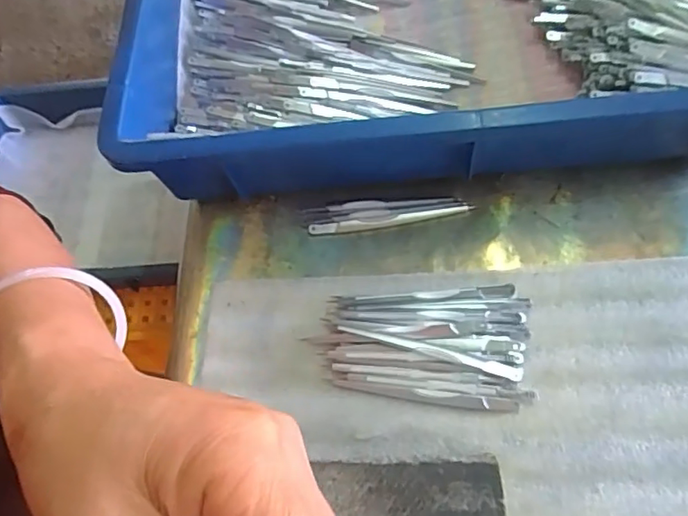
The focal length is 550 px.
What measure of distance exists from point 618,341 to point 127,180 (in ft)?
2.183

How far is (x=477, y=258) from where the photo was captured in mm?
344

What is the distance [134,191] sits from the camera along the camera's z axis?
770mm

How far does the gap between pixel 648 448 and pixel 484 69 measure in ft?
0.873

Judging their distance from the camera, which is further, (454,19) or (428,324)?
(454,19)

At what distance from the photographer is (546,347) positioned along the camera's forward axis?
31.4cm

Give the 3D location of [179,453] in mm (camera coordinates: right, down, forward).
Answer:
(-43, 52, 147)

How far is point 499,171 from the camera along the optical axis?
35.5 cm

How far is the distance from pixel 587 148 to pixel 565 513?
20.5 centimetres

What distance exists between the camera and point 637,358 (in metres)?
0.304

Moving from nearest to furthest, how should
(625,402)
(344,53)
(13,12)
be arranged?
(625,402) < (344,53) < (13,12)

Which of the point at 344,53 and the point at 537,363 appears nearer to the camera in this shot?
the point at 537,363

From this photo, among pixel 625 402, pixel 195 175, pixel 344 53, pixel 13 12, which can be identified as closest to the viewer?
pixel 625 402

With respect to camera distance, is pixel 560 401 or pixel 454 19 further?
pixel 454 19

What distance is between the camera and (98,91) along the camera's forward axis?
2.412 feet

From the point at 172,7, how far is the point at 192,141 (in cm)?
19.6

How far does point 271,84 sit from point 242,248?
0.395ft

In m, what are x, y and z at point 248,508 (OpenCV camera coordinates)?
(-0.024, 0.063, 0.141)

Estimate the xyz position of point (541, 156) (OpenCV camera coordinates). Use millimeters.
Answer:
(121, -62, 337)

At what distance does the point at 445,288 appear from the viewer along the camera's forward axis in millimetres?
331

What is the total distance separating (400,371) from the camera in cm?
31.2

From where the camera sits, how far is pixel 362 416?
310mm

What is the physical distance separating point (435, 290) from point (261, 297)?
10.7cm
